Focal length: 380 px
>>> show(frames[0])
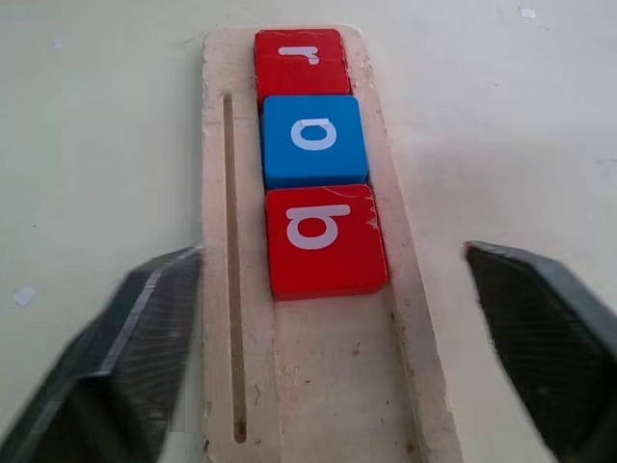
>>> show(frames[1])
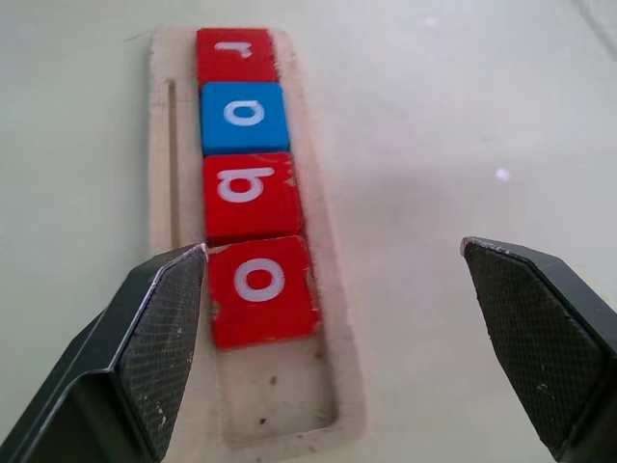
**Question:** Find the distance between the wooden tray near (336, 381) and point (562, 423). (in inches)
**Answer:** 2.4 inches

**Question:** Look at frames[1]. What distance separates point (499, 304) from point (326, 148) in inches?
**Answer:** 3.7 inches

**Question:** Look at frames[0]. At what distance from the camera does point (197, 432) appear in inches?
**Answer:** 3.7 inches

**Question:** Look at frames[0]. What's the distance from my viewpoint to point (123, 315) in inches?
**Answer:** 2.5 inches

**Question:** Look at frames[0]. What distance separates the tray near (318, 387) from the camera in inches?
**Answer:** 3.8 inches

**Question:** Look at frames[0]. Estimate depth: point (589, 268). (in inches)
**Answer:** 4.5 inches

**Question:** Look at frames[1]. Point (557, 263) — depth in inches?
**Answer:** 2.9 inches

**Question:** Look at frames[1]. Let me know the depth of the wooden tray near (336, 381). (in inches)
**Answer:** 4.5 inches

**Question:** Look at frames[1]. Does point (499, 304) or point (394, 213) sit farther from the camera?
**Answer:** point (394, 213)

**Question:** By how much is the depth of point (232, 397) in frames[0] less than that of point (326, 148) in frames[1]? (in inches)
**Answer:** 2.3 inches

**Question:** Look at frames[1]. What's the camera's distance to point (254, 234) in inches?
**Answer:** 5.0 inches

